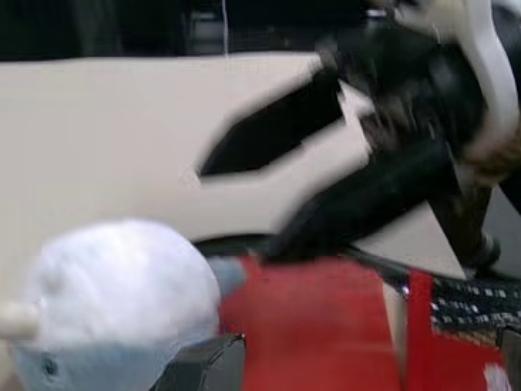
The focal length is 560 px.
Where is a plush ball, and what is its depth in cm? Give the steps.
Location: (117, 293)
Edge pixels: (23, 386), (185, 238)
Apparent span = sqrt((185 - 23)^2 + (386 - 238)^2) = 219 px
Real span: about 8.6 cm
Distance from the camera = focal length * real span / apparent span = 560 * 8.6 / 219 = 22.0 cm
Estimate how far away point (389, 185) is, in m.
0.19
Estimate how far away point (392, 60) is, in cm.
20.4
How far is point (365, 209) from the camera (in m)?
0.18
